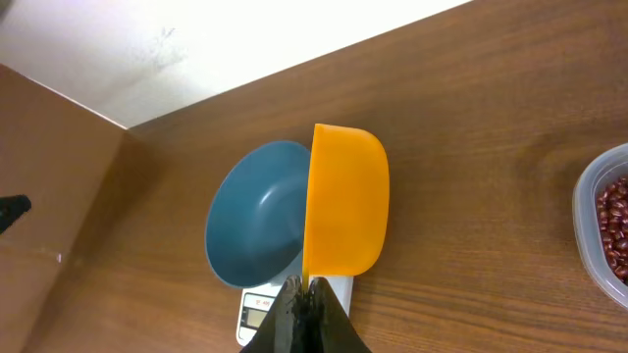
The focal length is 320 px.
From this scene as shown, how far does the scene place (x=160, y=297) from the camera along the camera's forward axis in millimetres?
545

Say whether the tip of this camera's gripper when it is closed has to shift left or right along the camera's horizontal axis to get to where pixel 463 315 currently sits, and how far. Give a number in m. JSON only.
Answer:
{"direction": "right", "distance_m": 0.138}

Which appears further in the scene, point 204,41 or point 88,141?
point 88,141

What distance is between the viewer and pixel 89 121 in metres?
0.94

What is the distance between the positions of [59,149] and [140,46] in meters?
0.45

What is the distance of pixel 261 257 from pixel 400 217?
0.17 m

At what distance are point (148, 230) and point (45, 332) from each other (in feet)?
1.22

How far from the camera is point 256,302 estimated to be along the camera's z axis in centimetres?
39.7

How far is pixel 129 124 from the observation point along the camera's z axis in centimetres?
98.6

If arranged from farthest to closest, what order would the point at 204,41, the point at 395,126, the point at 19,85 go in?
the point at 19,85 > the point at 204,41 > the point at 395,126

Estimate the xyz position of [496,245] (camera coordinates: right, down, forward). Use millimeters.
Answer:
(172, 65, 294)

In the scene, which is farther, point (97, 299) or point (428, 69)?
point (97, 299)

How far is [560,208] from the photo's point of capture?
0.914 feet

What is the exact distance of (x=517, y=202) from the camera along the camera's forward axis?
30.0 centimetres

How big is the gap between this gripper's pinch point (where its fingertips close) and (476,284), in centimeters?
25.5

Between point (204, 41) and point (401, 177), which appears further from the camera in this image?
point (204, 41)

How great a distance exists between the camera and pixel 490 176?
12.79 inches

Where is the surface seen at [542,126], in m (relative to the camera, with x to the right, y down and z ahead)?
(0.232, -0.050, 0.318)

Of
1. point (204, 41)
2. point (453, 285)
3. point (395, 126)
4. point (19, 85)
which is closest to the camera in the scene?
point (453, 285)

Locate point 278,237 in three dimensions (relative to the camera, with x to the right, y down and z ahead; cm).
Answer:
(-4.1, 7.7, 39.9)

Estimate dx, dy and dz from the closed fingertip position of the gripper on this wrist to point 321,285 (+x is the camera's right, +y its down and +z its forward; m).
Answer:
(0.003, -0.006, -0.012)

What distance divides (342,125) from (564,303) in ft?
1.07

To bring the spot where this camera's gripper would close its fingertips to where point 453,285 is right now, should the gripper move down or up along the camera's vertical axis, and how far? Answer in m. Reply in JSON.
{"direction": "down", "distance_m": 0.069}

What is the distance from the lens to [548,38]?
35.4cm

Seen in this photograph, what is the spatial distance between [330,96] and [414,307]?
0.34 meters

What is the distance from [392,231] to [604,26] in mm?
304

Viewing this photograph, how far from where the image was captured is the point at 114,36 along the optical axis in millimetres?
644
